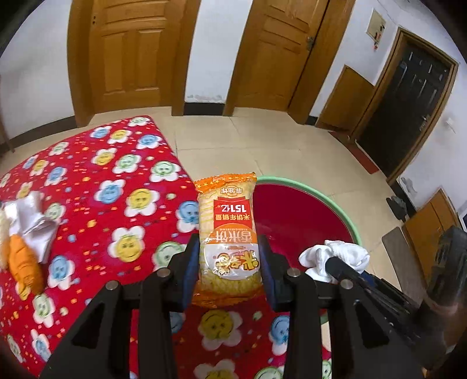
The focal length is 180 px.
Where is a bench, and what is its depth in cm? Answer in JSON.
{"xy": [111, 187], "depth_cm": 17.9}
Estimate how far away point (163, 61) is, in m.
1.092
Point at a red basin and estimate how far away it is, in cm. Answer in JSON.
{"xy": [292, 210], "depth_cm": 33.3}
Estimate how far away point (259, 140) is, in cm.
138.7
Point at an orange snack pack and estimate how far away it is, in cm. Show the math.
Location: (227, 233)
Edge pixels: (200, 241), (257, 239)
Size in the image = sqrt((257 - 200)^2 + (241 - 239)^2) = 57 px
True size: about 3.6 cm
Depth = focal length * true size / size in the image = 180 * 3.6 / 57 = 11.4 cm
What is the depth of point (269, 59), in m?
1.363
